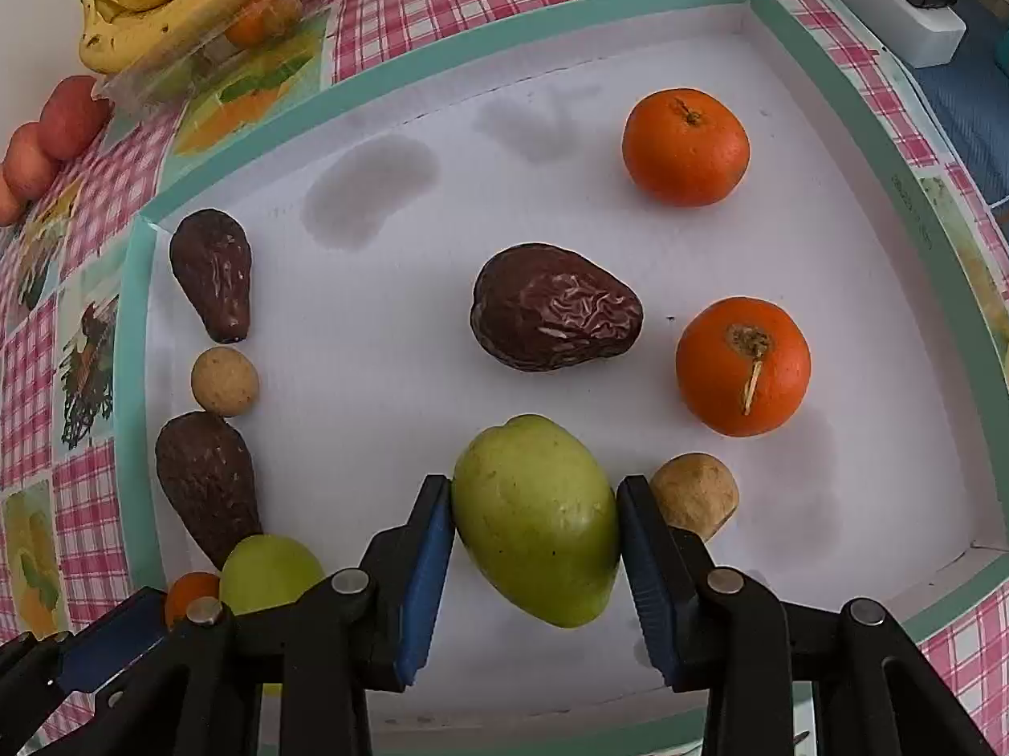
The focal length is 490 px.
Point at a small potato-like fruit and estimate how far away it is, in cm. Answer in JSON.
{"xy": [222, 378], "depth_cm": 14.4}
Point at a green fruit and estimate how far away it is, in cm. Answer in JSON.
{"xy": [535, 512], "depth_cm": 10.2}
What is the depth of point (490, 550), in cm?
10.6
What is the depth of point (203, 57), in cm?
22.1
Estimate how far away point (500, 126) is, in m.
0.173
